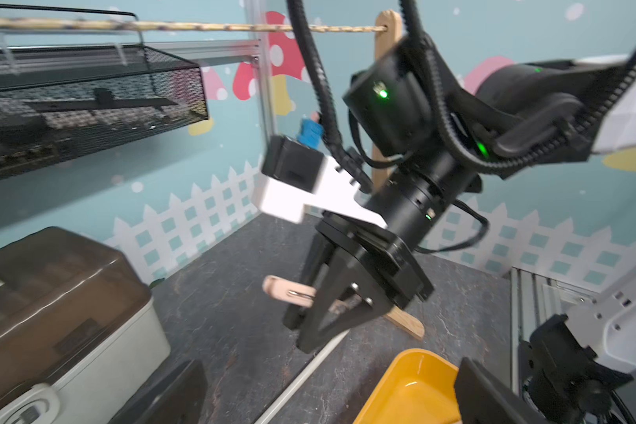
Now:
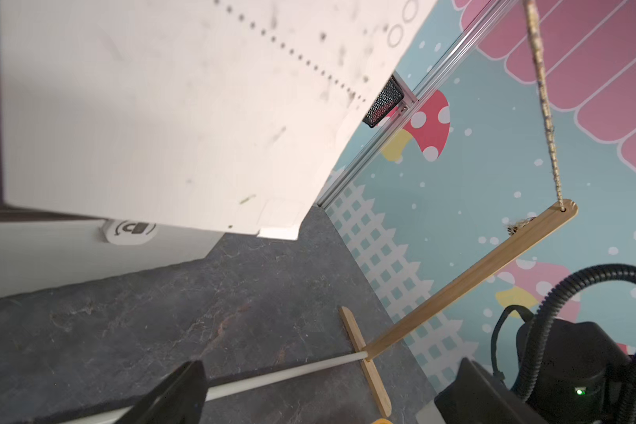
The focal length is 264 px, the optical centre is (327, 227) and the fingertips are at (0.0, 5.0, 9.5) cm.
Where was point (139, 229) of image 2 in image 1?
[31, 417]
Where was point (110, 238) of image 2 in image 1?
out of view
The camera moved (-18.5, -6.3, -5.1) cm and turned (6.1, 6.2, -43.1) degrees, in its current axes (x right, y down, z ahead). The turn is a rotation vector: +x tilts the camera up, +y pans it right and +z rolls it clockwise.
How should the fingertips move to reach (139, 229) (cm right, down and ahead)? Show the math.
Match in image 1: (31, 417)
Lens distortion: small
Without the rotation = (31, 417) rotated by (-6.1, -6.2, 43.1) degrees = (-132, 166)
Shift in x = -132 - 139 = -271 px
Pixels from centre = -132 - 327 = -459 px
Depth = (focal length * move right - pixels from centre * move ahead) / shift = (264 * (-18.5) - (-459) * (-5.1)) / (-271) = (-4884 - 2340.9) / (-271) = -7224.9 / (-271) = 26.7 cm
Right of the camera = (x - centre x) * depth / focal length = (139 - 327) * 26.7 / 264 = -19.0 cm
Down from the camera = (y - centre y) * depth / focal length = (229 - 227) * 26.7 / 264 = 0.2 cm
Offset = (right, down, depth) - fingertips = (-19.0, 0.2, 26.7) - (0.0, 5.0, 9.5) = (-19.0, -4.8, 17.2) cm
Between the fingers? no
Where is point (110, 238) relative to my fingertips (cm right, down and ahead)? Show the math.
Match in image 1: out of view, so can't triangulate
Depth: about 25.5 cm
Right of the camera = (x - centre x) * depth / focal length = (110 - 327) * 25.5 / 264 = -21.0 cm
Down from the camera = (y - centre y) * depth / focal length = (238 - 227) * 25.5 / 264 = 1.1 cm
Offset = (right, down, depth) - fingertips = (-21.0, 1.1, 25.5) - (0.0, 5.0, 9.5) = (-21.0, -3.9, 16.0) cm
Between the fingers? no
